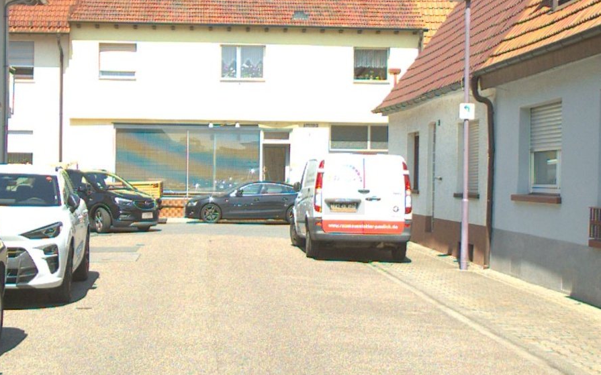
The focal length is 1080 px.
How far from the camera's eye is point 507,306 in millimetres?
13446

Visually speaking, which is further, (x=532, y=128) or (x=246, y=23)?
(x=246, y=23)

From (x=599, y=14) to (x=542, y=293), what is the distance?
143 inches

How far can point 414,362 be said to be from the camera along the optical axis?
917cm

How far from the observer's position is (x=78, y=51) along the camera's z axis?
123ft

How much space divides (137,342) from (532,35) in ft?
30.4

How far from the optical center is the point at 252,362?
8684 mm

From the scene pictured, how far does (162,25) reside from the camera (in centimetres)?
3756

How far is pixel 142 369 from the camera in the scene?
8377 mm

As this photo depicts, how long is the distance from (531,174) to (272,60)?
21.8 meters

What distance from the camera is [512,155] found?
17.9 m

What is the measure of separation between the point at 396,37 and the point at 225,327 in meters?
28.9

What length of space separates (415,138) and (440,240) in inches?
177

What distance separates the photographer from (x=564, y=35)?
1449 centimetres

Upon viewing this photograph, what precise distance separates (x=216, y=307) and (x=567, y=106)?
5.90 metres

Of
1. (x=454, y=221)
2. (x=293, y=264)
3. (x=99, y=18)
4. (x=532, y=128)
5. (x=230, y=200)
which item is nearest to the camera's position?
(x=532, y=128)

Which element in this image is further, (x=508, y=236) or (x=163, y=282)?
(x=508, y=236)

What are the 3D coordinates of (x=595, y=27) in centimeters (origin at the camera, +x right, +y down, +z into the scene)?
(344, -178, 1286)

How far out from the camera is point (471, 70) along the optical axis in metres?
18.8

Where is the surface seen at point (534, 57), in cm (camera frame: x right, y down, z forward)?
(334, -177, 1566)

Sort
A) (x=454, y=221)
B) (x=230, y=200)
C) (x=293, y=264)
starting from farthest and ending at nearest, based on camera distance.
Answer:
(x=230, y=200) → (x=454, y=221) → (x=293, y=264)

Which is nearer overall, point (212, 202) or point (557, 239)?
point (557, 239)

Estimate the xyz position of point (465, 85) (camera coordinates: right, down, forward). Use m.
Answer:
(2.83, -1.68, 18.88)
